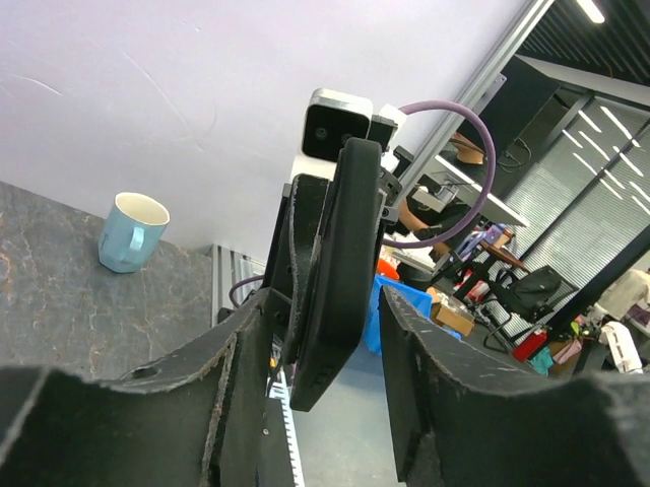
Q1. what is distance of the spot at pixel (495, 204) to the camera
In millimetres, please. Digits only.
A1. 1061

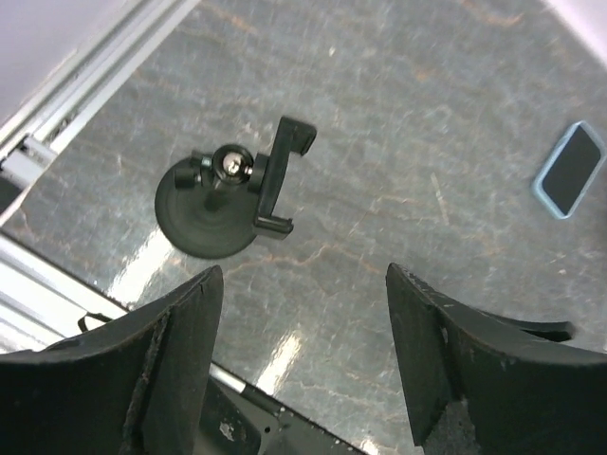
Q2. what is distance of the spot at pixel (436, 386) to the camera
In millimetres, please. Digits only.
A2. 94

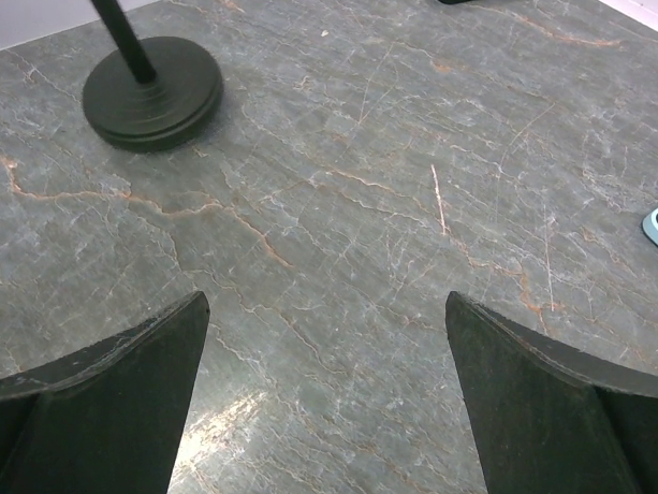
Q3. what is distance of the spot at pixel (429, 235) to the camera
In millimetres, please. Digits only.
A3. 309

